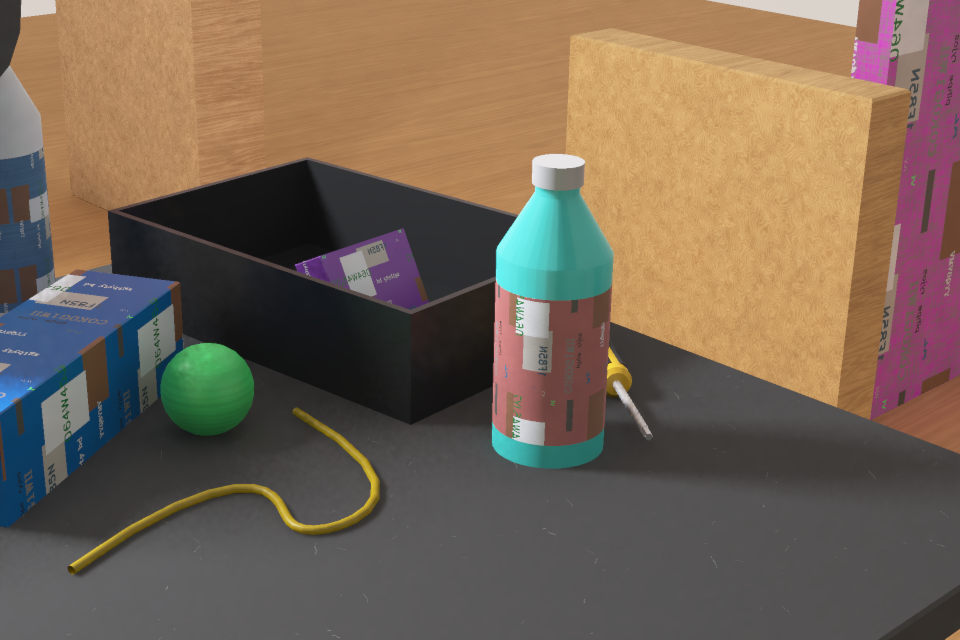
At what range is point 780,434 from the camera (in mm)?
961

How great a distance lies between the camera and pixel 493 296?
99.6cm

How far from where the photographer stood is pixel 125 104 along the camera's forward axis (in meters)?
3.386

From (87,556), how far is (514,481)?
247mm

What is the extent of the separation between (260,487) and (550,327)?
189 millimetres

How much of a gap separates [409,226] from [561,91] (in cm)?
365.6

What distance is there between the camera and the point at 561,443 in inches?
35.68

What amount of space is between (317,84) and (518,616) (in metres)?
4.171

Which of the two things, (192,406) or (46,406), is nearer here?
(46,406)

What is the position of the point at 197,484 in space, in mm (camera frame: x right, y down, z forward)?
(-163, 95, 885)

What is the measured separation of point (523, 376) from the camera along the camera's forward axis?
2.936ft

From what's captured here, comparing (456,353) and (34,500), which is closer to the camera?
(34,500)

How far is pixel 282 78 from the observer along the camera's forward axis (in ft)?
15.982

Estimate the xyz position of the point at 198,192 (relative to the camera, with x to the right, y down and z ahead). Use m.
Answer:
(-0.215, -0.097, 1.170)

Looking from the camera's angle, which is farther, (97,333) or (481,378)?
(481,378)

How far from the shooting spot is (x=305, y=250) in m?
1.259

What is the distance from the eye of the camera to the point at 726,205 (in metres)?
2.256
